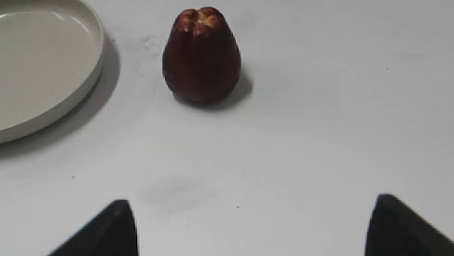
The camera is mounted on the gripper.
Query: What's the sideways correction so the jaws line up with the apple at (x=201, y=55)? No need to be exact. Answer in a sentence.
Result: My estimate is 4 cm left.
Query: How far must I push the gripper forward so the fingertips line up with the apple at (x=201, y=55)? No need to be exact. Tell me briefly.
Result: 28 cm along the approach axis.
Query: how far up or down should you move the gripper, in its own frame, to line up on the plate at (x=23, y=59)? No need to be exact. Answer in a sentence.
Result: Shift 5 cm down.
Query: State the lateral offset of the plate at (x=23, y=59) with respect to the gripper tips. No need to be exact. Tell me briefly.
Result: 22 cm left, approximately.
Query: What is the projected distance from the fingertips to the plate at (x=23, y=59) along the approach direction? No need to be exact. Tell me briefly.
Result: 36 cm ahead.
